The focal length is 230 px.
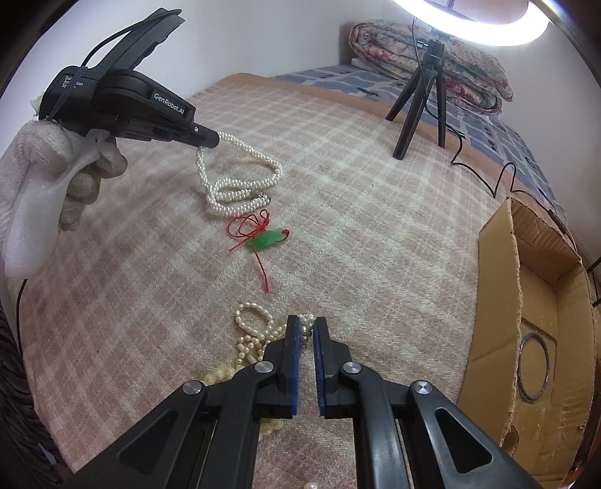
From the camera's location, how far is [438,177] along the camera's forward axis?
0.26m

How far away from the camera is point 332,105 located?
1.188 feet

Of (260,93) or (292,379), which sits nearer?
(292,379)

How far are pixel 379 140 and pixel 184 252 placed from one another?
0.30 metres

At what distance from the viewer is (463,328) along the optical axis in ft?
0.49

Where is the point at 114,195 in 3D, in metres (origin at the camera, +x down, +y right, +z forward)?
(-0.086, -0.243, 0.216)

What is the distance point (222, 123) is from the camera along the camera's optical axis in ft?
1.00

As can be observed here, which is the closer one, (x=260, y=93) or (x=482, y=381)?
(x=482, y=381)

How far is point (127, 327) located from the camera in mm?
139

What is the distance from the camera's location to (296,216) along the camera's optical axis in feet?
0.66

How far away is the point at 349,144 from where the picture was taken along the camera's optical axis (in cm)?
27.9

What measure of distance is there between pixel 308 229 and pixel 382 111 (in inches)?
13.95

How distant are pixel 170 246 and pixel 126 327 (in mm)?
80

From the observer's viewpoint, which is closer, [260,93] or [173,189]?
[173,189]

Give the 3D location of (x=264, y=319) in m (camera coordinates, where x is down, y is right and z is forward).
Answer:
(0.039, -0.025, 0.152)

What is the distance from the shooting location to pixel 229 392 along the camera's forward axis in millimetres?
60

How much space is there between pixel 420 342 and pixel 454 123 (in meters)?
0.67

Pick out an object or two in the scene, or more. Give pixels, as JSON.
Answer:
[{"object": "white pearl necklace", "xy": [240, 187]}, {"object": "metal bangle", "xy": [520, 361]}]
